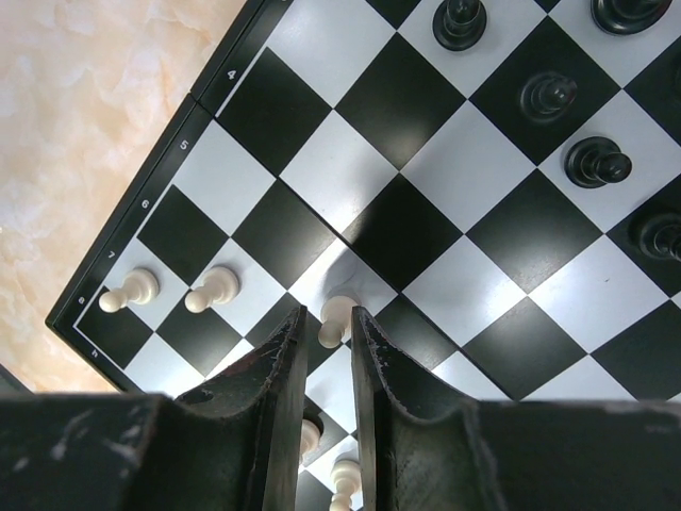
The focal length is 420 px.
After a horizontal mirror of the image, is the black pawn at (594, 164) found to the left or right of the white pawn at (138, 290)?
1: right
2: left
2

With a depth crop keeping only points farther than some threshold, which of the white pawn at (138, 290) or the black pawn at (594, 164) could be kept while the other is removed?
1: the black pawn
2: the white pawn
2

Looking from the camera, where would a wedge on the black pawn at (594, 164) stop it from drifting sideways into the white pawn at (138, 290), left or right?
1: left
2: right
1

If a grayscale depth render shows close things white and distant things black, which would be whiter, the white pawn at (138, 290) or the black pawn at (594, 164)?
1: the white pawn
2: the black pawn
2

